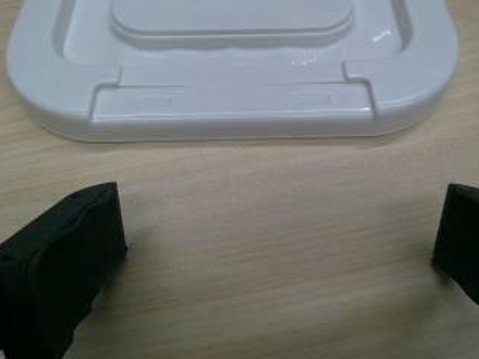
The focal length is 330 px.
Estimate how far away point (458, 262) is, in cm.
7.9
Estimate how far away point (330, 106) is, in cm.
11.0
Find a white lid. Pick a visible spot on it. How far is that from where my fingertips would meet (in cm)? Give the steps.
Where the fingertips would meet: pixel (277, 201), depth ≈ 11.4 cm
White lid: pixel (232, 68), depth ≈ 12.1 cm
Ahead = object depth - fingertip depth = 12.1 - 11.4 = 0.7 cm
Right of the fingertips ≈ -1.6 cm
Down from the fingertips ≈ -4.9 cm
Total distance = √(ahead² + right² + down²) = √(0.7² + (-1.6)² + (-4.9)²) = 5.2 cm
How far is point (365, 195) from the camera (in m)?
0.107
